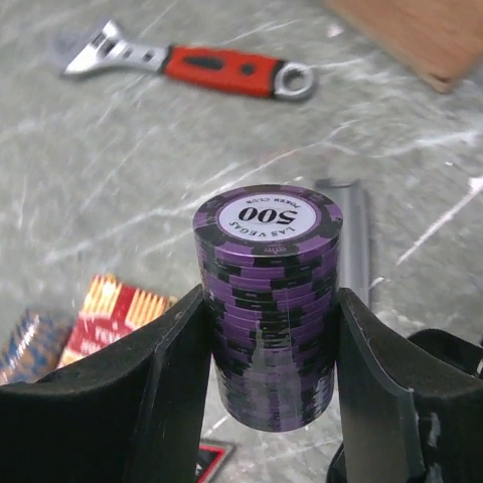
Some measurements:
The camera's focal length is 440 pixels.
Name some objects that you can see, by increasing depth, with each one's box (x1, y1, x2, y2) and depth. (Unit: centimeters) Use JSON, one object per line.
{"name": "red and black card", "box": [195, 440, 233, 483], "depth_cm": 30.6}
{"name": "gray metal bar", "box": [315, 179, 370, 307], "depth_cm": 31.5}
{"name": "red striped packet", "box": [58, 275, 176, 367], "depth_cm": 32.6}

